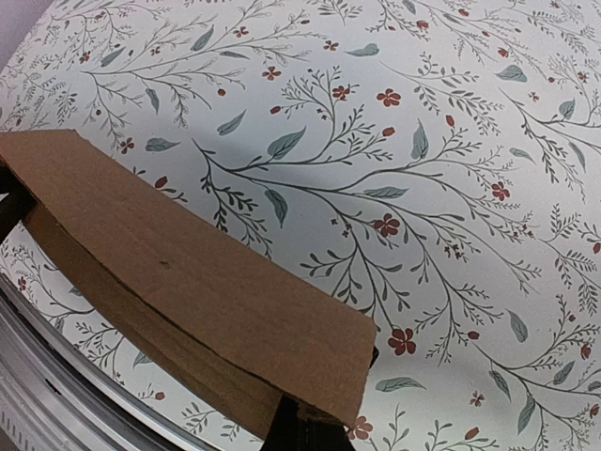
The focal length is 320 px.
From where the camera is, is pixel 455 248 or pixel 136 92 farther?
pixel 136 92

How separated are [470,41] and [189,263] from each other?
28.3cm

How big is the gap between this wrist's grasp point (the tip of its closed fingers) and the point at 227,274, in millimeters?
44

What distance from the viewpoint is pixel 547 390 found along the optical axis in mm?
160

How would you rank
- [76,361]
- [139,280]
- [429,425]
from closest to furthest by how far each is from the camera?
1. [139,280]
2. [429,425]
3. [76,361]

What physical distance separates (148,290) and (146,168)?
0.183m

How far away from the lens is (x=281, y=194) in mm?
210

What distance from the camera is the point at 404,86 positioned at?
0.718 ft

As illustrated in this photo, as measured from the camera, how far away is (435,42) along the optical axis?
0.226 metres

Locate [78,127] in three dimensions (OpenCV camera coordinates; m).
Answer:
(-0.216, -0.093, 0.248)

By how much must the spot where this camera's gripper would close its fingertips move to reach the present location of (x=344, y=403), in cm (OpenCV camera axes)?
(0.9, -0.7, -2.2)

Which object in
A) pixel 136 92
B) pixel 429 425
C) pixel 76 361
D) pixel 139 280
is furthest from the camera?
pixel 136 92

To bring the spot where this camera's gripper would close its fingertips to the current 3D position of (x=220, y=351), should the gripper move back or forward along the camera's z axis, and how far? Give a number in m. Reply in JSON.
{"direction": "back", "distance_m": 0.024}

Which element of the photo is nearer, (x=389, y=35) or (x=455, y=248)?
(x=455, y=248)

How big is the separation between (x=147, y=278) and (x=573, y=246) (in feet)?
0.865

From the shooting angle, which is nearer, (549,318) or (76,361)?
(549,318)

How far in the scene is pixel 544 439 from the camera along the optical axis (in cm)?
15.1

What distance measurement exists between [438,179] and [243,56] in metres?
0.183

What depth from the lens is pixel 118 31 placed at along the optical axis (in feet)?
0.900

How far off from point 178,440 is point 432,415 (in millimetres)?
177

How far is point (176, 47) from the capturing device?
0.254m

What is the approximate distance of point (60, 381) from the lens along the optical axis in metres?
0.197

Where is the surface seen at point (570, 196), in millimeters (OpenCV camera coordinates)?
(208, -21, 187)

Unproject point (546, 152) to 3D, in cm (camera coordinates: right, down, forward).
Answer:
(19.1, -5.5, 19.6)

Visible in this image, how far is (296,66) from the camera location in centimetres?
23.2

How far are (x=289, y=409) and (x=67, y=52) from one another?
17.35 inches

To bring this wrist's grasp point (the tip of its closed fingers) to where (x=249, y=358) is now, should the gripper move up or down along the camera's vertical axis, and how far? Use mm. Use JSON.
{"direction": "up", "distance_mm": 20}
